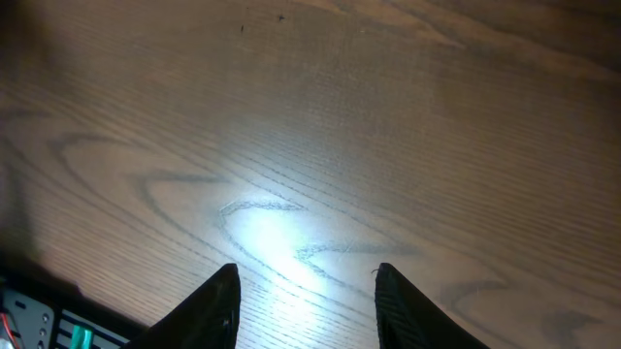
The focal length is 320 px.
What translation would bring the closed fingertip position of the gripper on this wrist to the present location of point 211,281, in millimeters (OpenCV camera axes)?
(-24, -8, -16)

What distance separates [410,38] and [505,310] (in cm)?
25.8

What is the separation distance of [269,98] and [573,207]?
0.922ft

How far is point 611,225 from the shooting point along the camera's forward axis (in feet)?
0.847

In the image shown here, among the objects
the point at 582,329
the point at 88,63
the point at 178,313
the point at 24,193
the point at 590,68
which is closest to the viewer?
the point at 178,313

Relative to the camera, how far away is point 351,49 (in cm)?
27.8

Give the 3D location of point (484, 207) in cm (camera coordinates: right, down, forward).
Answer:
(15.6, 3.1, 27.5)

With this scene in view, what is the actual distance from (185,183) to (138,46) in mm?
147

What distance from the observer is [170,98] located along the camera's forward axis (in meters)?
0.317

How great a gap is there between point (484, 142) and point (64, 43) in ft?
1.412

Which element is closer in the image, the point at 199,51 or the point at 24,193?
the point at 199,51

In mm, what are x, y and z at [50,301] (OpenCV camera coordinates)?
(-296, 148, 360)

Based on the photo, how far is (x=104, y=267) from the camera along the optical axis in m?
0.363

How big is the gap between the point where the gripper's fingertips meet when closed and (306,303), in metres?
0.246

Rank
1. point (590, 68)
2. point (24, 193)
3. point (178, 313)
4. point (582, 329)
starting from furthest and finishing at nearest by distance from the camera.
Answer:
point (24, 193) → point (582, 329) → point (590, 68) → point (178, 313)

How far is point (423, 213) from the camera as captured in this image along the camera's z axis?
11.26 inches

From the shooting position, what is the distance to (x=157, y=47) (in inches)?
12.30

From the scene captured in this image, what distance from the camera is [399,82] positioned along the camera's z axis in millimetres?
275

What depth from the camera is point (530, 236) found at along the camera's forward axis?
0.271 metres

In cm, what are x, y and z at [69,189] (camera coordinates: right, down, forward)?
(-27.3, 1.9, 35.7)

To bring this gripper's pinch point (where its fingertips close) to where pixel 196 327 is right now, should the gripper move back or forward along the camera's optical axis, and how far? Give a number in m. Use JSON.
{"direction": "back", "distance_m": 0.035}

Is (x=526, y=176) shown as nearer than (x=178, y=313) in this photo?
No

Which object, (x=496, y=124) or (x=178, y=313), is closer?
(x=178, y=313)

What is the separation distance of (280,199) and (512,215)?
0.209 meters

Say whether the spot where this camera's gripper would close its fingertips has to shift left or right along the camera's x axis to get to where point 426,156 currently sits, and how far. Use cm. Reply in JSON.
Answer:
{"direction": "right", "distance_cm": 10.6}

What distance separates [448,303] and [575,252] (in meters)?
0.114

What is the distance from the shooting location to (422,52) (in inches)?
10.54
